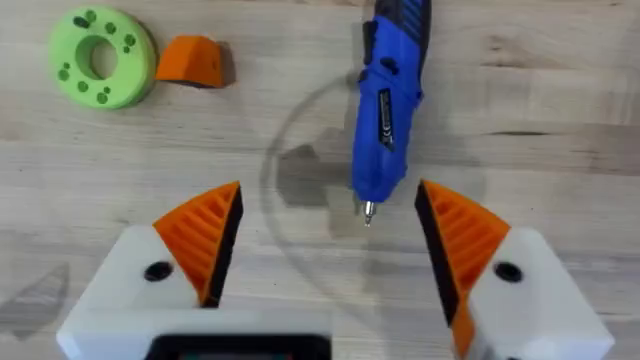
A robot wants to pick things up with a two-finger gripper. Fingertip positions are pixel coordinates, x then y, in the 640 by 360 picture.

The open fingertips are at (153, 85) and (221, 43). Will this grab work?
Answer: Yes

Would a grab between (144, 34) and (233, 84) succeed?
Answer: Yes

